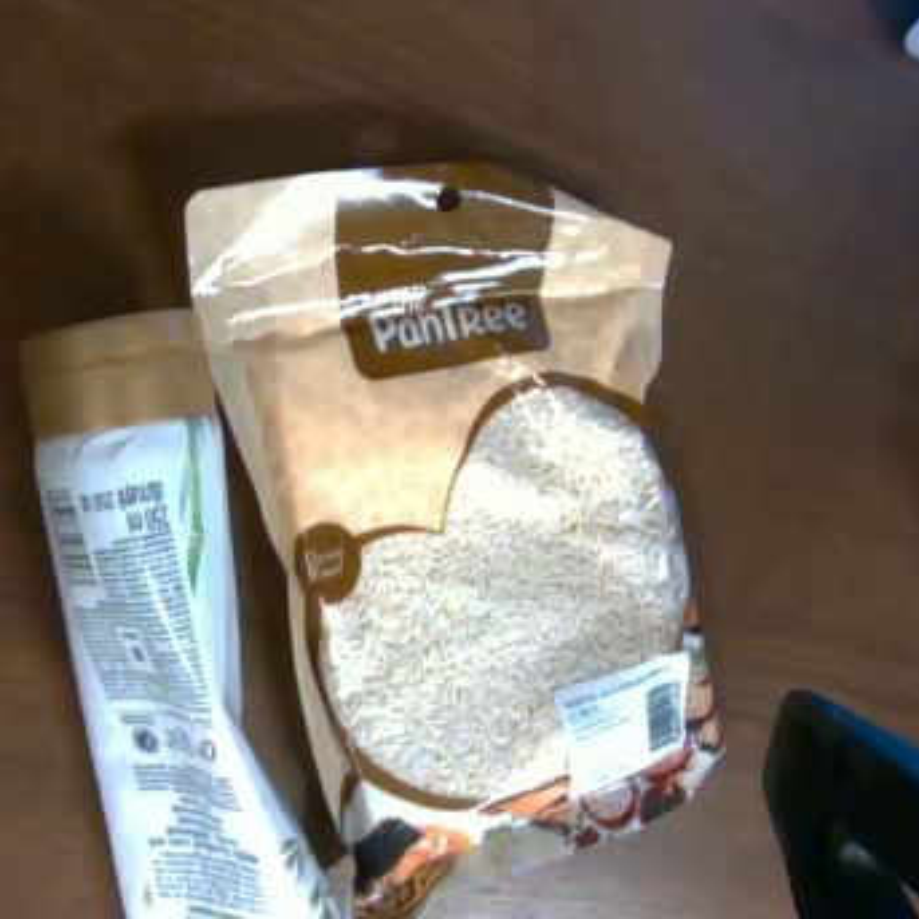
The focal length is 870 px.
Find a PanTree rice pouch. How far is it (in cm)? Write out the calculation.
Location: (427, 301)
Edges: (403, 170), (582, 846)
Apparent span = √((582 − 403)² + (846 − 170)²) = 699 px
Actual span ≈ 22.2 cm
Depth = focal length × actual span / apparent span = 870 × 22.2 / 699 = 27.6 cm
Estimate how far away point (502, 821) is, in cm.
27.0
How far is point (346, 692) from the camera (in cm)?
26.0
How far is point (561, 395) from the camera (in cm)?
28.2
